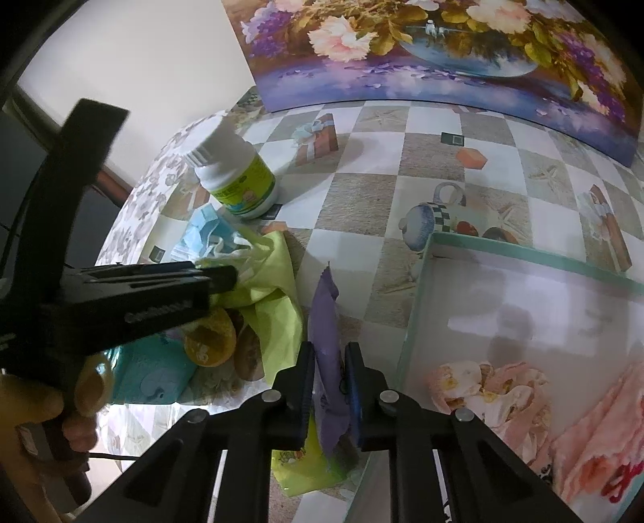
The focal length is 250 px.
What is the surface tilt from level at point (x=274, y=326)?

16°

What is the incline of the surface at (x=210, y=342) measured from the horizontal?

20°

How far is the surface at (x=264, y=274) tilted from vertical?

72°

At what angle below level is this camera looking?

58°

